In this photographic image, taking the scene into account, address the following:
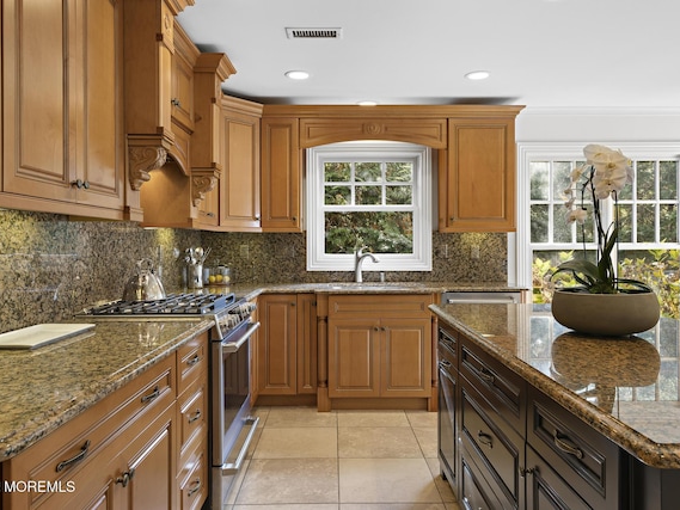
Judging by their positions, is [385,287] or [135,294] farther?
[385,287]

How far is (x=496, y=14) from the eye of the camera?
2575 millimetres

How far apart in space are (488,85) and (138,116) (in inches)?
105

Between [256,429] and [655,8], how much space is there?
11.1ft

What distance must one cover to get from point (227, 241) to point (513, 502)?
10.9ft

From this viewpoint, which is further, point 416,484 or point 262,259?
point 262,259

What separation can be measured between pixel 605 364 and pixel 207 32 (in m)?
2.62

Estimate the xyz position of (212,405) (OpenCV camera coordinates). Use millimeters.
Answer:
(-587, 691, 2232)

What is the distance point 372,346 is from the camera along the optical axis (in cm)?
365

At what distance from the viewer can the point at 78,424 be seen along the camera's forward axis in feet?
3.43

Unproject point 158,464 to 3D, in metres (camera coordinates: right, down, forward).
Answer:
(-0.58, 0.67, 1.56)

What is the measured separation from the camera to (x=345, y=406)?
372 centimetres

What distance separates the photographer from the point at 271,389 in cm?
370

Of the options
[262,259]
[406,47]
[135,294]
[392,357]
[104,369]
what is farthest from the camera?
[262,259]

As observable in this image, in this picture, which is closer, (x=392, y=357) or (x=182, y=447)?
(x=182, y=447)

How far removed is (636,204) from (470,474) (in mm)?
3508

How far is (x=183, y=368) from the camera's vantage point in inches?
71.9

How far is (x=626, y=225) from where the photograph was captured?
175 inches

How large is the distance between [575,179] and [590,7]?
4.87 ft

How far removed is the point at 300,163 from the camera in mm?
4022

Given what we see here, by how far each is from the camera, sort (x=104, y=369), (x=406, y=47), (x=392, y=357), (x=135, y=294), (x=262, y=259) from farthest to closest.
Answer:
(x=262, y=259) → (x=392, y=357) → (x=406, y=47) → (x=135, y=294) → (x=104, y=369)

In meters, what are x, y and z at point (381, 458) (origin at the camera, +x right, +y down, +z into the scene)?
(0.24, 1.18, 2.84)

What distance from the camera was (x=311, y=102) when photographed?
4.11 m
